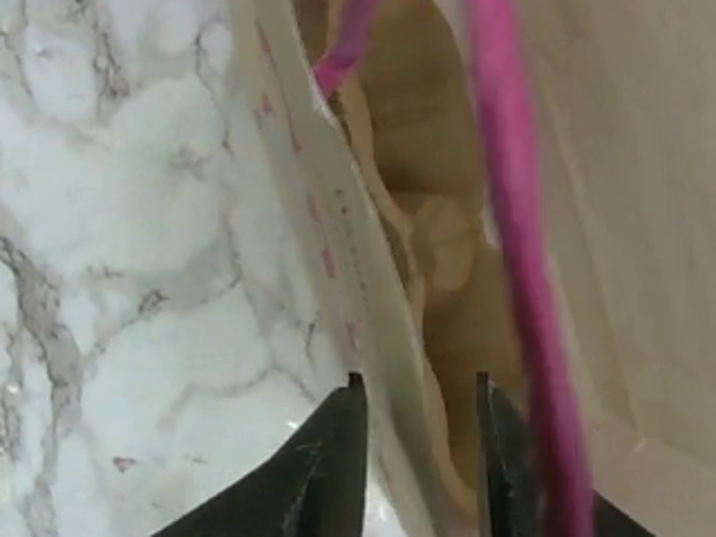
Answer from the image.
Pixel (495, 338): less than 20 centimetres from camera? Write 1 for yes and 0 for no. 0
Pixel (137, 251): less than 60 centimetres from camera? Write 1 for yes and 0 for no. 1
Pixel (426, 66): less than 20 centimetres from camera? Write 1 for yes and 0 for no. 0
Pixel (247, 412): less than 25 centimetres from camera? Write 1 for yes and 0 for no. 0
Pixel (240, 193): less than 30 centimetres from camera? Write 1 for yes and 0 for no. 0
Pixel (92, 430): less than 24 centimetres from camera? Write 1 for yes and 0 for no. 0
